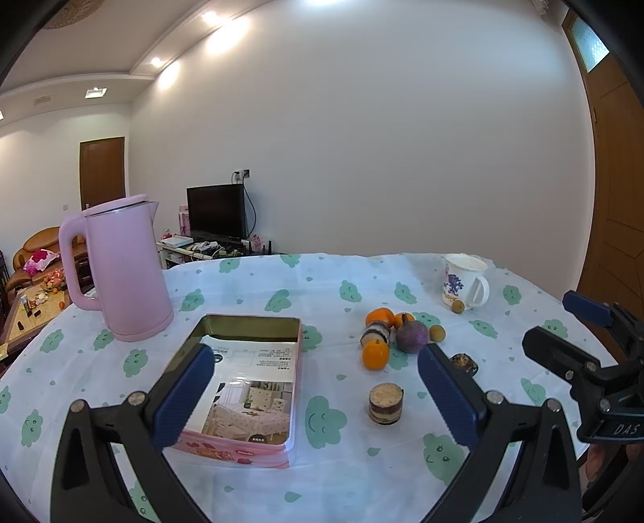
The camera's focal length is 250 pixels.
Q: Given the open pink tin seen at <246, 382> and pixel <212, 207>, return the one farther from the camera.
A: Looks like pixel <212, 207>.
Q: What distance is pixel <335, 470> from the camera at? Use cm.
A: Maybe 17.1 cm.
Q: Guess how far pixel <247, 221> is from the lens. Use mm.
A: Looks like 1922 mm.
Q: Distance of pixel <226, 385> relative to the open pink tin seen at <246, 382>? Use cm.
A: Roughly 2.5 cm in a straight line.
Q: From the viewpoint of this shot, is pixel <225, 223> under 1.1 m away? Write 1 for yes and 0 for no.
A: 0
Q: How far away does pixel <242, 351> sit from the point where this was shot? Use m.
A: Around 0.330 m.
